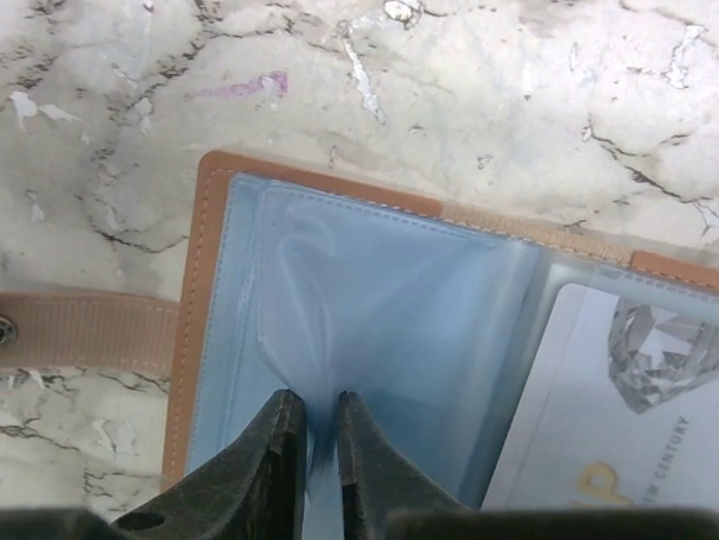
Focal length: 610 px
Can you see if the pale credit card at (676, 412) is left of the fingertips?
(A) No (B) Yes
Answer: A
